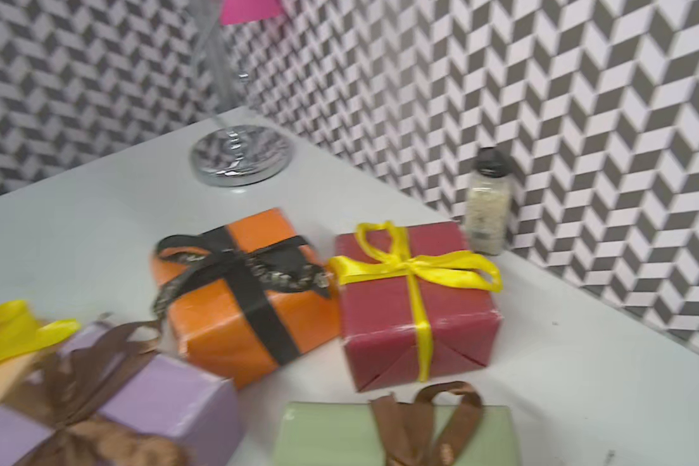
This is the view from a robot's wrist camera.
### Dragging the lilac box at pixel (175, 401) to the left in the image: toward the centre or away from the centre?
Away from the centre

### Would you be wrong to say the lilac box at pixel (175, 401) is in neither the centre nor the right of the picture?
No

